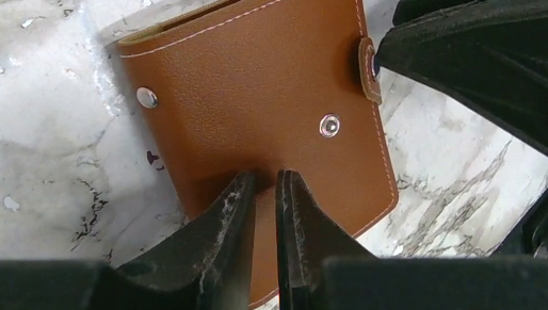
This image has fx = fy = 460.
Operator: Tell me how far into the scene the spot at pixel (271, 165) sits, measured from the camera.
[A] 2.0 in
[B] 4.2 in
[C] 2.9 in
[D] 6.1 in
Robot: D
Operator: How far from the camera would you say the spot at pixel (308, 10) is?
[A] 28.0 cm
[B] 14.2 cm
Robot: B
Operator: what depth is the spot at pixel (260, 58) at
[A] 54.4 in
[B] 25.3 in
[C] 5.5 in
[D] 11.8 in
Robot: C
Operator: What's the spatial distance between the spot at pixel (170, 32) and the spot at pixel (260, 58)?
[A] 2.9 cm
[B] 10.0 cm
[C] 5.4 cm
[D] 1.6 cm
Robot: A
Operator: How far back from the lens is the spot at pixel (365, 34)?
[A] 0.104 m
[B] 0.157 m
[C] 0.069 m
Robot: B
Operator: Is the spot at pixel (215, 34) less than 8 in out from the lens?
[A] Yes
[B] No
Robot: A
